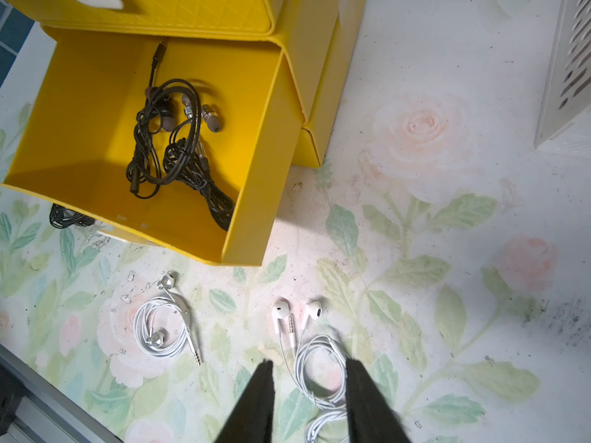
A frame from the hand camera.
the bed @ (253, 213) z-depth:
Can't see any bed.
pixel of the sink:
Can't see any sink.
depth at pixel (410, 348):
0.217 metres.
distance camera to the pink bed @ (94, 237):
Not in frame.
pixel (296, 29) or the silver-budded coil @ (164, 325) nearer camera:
Pixel (296, 29).
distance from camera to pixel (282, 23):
0.129 metres.
